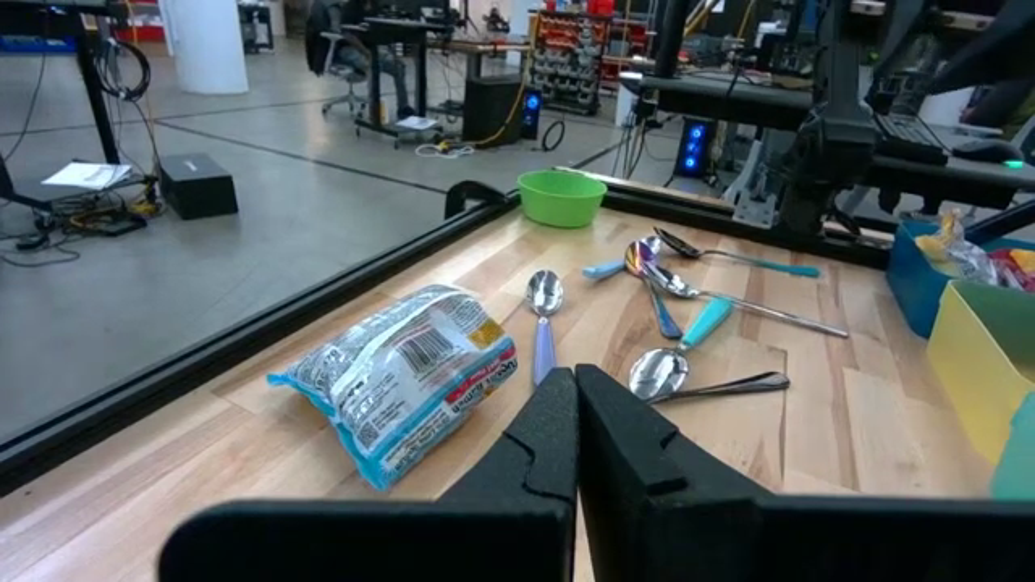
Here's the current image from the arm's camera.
toward the food packet at column 397, row 379, the camera-relative depth direction for the green bowl at column 561, row 194: closer
Compared with the food packet at column 397, row 379, the green bowl at column 561, row 194 sits to the right in the photo.
In this shot, the vertical image direction of the green bowl at column 561, row 194 with respect to the food packet at column 397, row 379 is up.
